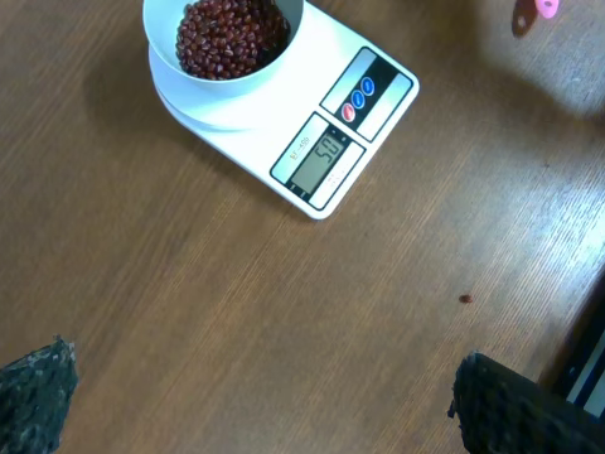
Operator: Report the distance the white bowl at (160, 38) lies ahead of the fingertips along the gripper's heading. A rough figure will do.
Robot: 28 centimetres
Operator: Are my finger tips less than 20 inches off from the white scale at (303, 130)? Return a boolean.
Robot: true
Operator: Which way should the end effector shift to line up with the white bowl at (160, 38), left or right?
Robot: left
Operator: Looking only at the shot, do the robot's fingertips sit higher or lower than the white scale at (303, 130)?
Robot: lower
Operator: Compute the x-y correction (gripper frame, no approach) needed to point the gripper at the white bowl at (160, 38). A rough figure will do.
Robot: 9 centimetres left, then 6 centimetres up
